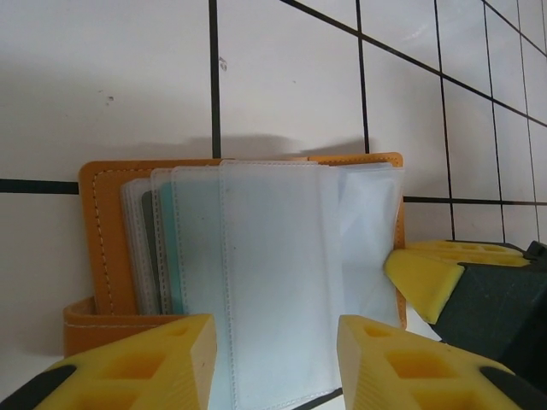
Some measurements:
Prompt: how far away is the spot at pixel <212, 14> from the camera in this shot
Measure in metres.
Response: 0.143 metres.

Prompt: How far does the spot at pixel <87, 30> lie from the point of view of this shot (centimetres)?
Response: 11.3 centimetres.

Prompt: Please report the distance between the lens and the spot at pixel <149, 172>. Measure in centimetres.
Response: 11.0 centimetres.

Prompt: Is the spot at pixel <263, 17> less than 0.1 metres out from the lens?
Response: No.

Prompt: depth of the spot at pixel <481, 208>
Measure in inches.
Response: 11.4 inches.

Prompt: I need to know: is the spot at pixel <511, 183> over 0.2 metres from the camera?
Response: Yes.

